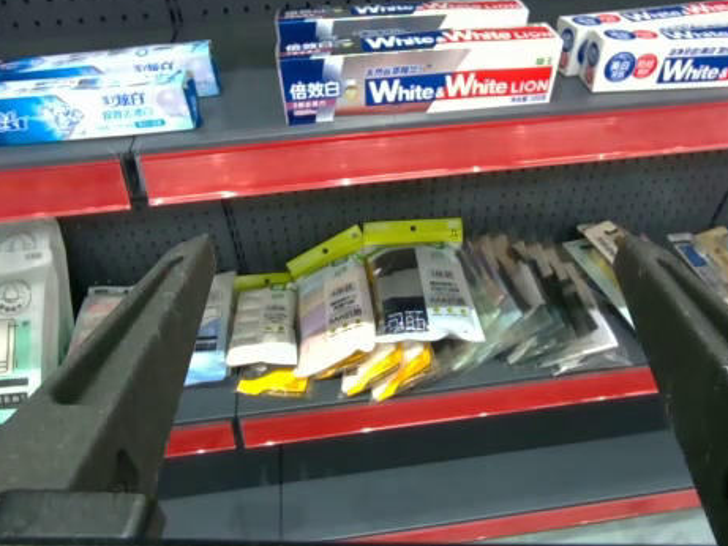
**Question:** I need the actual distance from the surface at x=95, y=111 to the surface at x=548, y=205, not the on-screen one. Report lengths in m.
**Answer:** Best guess: 0.697 meters.

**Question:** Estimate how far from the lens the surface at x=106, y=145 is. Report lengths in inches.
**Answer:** Somewhere near 16.5 inches.

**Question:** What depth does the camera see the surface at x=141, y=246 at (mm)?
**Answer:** 817 millimeters.

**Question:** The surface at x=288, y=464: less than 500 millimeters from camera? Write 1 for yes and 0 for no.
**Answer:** 0

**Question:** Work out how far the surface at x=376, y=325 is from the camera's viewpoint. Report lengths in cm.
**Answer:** Approximately 70.5 centimeters.

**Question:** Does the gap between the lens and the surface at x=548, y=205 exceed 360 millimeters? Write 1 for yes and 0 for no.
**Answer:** 1

